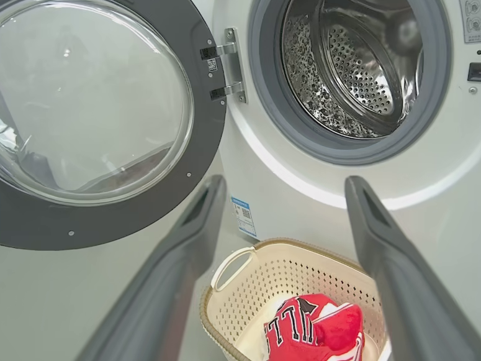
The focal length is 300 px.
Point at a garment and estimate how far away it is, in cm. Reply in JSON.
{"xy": [315, 329], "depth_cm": 48.2}
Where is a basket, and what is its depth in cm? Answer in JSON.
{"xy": [290, 269], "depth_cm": 62.1}
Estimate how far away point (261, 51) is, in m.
0.54
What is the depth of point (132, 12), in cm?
42.8
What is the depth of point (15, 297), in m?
0.74
